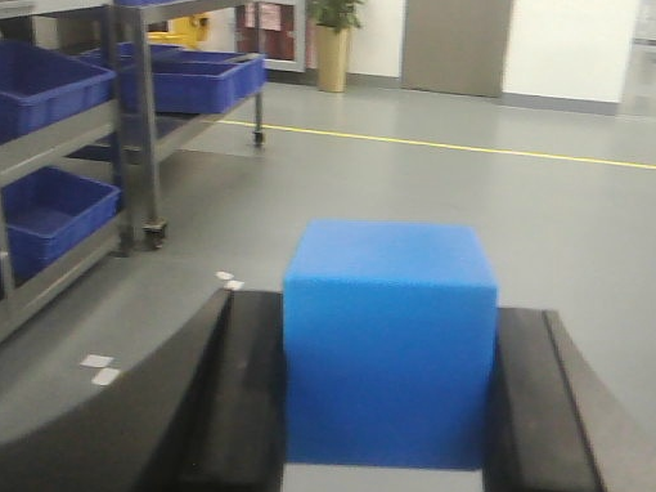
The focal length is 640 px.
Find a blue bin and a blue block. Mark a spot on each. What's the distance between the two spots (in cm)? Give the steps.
Blue bin: pixel (21, 76), depth ~ 211.1 cm
Blue block: pixel (390, 302), depth ~ 9.5 cm
Gap across the image ~ 123.4 cm
Depth gap = 211.1 - 9.5 = 201.6 cm
Distance = sqrt(gap across the image**2 + depth gap**2) = sqrt(123.4**2 + 201.6**2) = 236.4 cm
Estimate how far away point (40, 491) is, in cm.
6.1
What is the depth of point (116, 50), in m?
2.228
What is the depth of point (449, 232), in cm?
11.2
